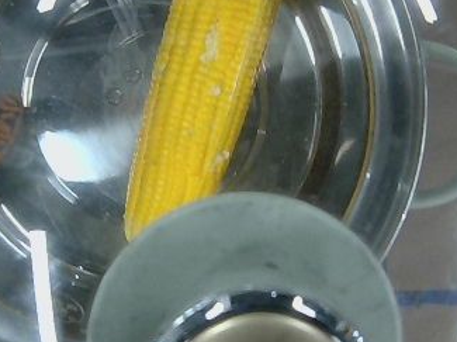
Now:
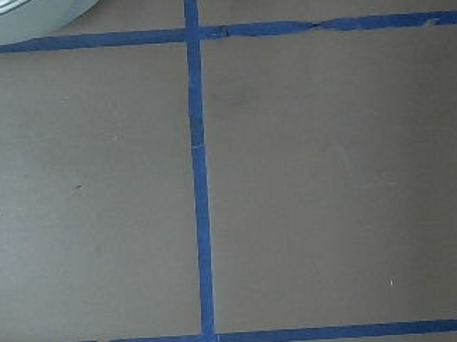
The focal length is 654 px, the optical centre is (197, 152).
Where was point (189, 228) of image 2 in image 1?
out of view
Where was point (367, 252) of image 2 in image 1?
out of view
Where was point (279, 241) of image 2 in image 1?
out of view
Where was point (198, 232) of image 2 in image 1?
out of view
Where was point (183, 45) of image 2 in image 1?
hidden
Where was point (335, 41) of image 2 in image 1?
out of view
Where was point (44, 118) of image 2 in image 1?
out of view
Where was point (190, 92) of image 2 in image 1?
out of view
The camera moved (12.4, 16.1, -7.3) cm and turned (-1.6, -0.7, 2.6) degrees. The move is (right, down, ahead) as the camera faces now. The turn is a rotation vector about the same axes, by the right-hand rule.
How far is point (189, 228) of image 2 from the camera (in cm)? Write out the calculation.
Match in image 1: out of view, so can't triangulate
Depth by eye ~ 50.3 cm
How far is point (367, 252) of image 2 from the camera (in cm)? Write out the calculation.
Match in image 1: out of view, so can't triangulate
Depth by eye ~ 50.6 cm
